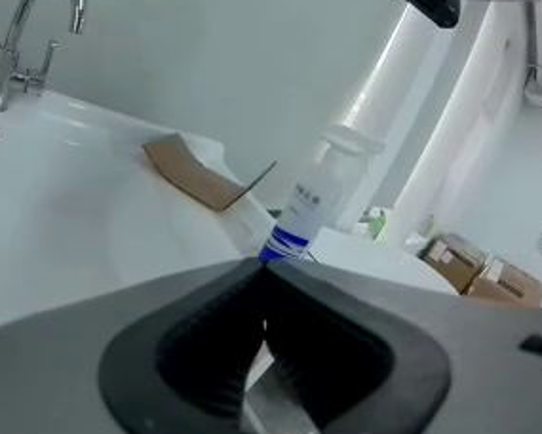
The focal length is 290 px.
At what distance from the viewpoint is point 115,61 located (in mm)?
599

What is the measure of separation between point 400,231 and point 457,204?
1.128 m

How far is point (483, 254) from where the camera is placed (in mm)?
2725

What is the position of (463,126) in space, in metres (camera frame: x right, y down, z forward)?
(1.613, -0.651, 2.057)

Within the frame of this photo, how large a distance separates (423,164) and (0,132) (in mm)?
2526

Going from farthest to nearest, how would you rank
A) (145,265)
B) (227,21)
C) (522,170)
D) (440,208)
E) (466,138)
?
(522,170), (440,208), (466,138), (227,21), (145,265)

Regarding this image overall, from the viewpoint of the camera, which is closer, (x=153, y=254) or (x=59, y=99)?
(x=153, y=254)

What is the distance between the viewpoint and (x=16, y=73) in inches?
13.34

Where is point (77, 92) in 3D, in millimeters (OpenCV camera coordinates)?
(-500, -286, 593)

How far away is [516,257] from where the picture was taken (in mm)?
3309

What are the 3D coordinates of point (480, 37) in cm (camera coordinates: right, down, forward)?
(180.7, -136.0, 176.4)

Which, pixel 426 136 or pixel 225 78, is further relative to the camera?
pixel 426 136

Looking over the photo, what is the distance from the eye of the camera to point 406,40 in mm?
1172

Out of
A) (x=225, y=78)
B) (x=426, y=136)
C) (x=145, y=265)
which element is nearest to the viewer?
(x=145, y=265)

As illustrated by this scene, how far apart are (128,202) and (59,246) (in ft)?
0.460

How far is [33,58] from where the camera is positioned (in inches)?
18.84

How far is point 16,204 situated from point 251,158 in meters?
0.862

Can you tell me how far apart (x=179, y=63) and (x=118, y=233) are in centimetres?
55.2

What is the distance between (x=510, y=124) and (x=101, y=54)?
440.0 cm

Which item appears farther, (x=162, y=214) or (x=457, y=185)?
(x=457, y=185)

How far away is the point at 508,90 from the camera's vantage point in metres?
2.309

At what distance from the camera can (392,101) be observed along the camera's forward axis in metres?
1.256

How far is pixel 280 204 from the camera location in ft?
4.620
